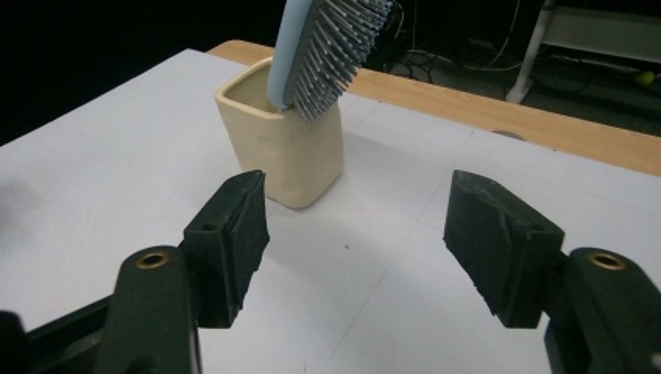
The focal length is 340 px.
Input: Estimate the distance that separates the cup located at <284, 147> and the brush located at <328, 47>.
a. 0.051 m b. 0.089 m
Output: b. 0.089 m
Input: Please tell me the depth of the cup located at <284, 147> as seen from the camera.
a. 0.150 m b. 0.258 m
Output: b. 0.258 m
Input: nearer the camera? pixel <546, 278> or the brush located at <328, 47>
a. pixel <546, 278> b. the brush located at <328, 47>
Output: a. pixel <546, 278>
